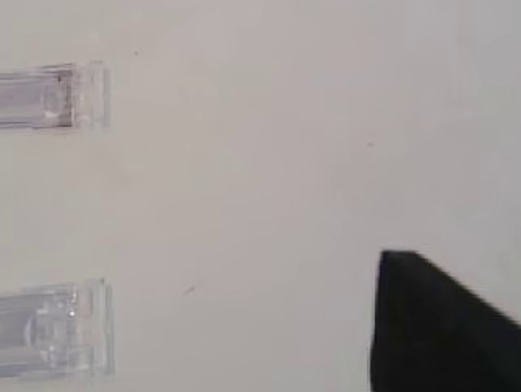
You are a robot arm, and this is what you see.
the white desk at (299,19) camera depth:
416 mm
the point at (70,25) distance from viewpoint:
392 mm
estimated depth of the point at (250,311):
319 mm
